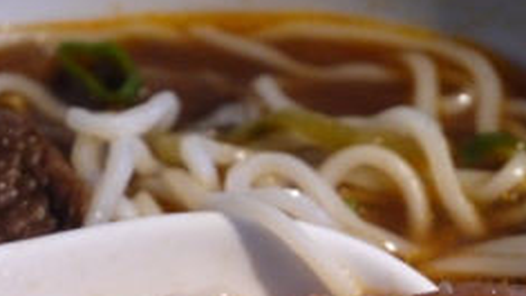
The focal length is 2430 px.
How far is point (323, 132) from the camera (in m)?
0.450
